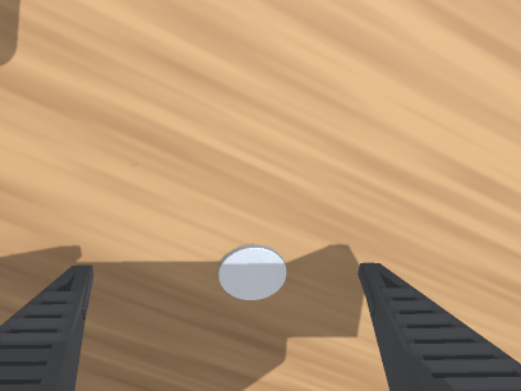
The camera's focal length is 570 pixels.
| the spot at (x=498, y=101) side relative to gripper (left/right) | Right |
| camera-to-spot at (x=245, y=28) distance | 14.6 centimetres |
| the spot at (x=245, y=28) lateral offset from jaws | 0.5 centimetres to the right |
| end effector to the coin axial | 1.1 centimetres |
